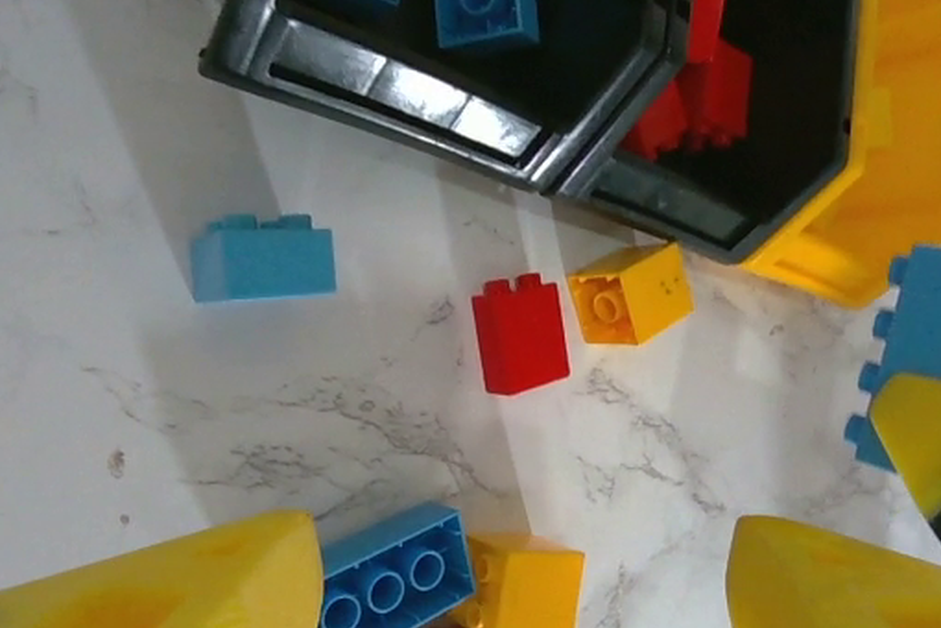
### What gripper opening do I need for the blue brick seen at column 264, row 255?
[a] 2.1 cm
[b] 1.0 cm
[a] 2.1 cm

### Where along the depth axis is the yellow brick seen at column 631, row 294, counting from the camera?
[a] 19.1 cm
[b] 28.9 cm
[b] 28.9 cm

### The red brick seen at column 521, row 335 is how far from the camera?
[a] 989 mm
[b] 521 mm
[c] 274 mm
[c] 274 mm

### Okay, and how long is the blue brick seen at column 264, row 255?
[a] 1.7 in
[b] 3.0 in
[a] 1.7 in

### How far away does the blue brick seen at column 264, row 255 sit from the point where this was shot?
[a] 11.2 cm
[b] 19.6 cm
[b] 19.6 cm

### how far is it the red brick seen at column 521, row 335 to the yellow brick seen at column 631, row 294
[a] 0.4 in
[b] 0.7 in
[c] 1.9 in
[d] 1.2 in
[c] 1.9 in

